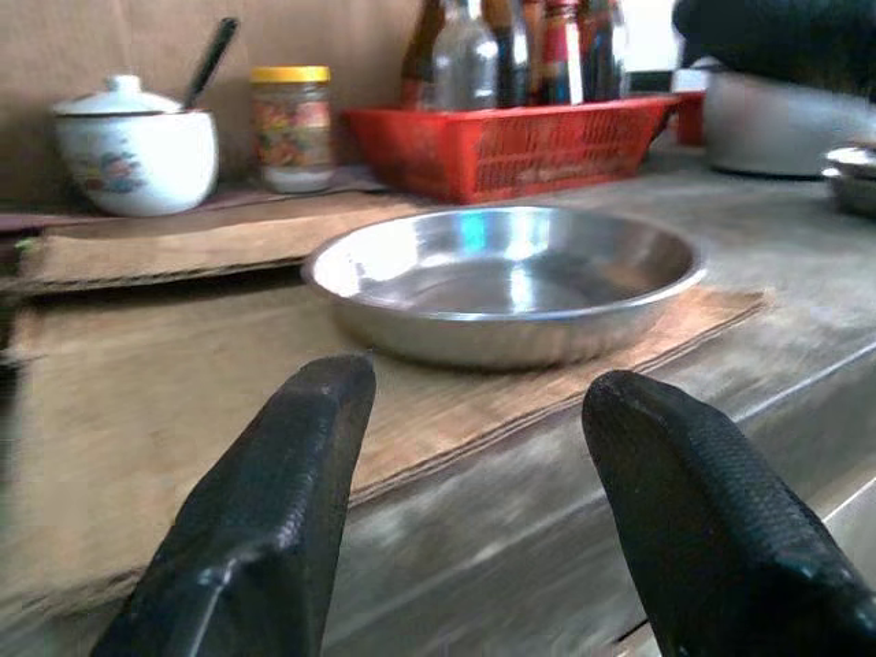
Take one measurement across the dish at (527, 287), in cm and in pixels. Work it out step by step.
Physical span ≈ 13.7 cm
Edge pixels: (312, 287), (689, 287)
Span in pixels = 689 − 312 = 377 px
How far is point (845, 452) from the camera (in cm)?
24.7
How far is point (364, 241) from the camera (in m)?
0.28
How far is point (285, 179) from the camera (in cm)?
53.5
